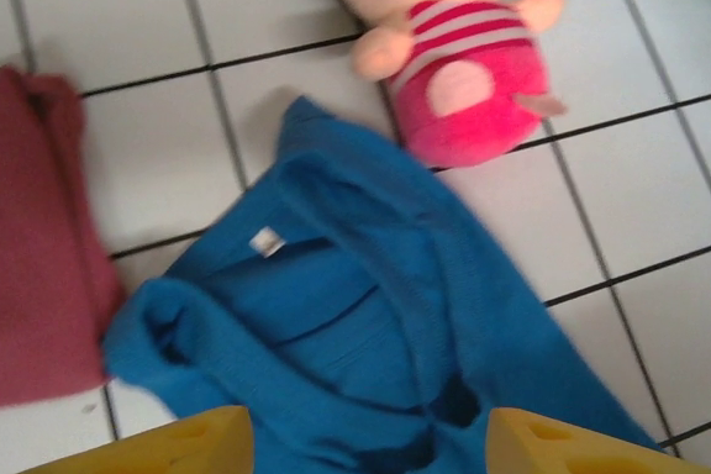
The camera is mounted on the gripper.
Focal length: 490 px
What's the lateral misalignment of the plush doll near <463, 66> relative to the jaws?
Right by 4.8 cm.

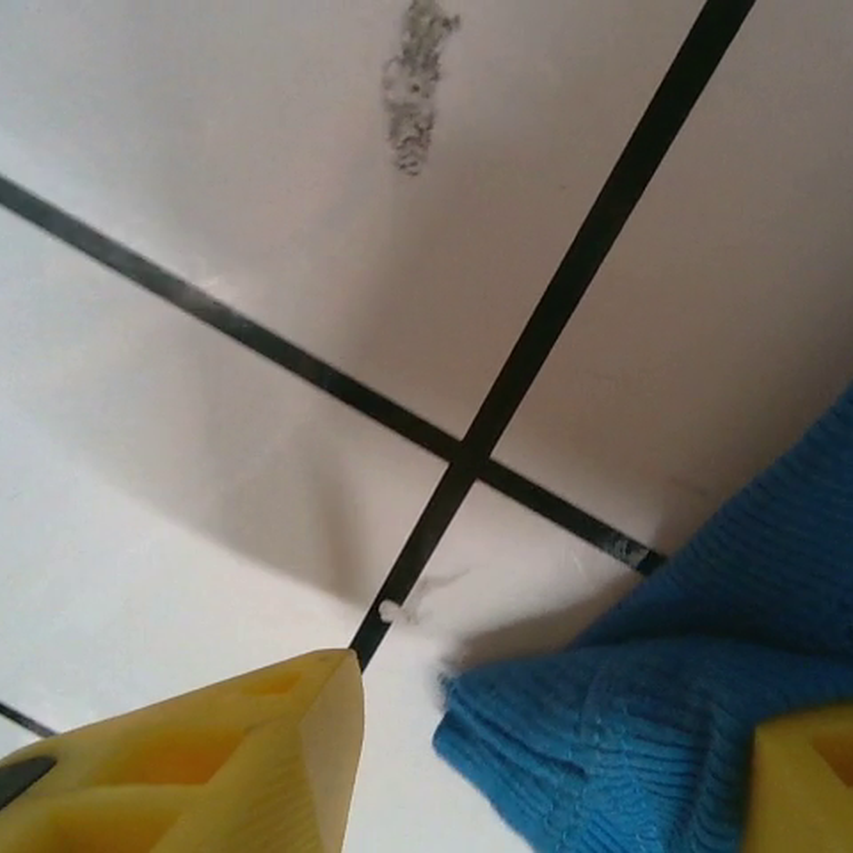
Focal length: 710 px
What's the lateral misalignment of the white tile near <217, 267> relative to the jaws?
Left by 3.8 cm.

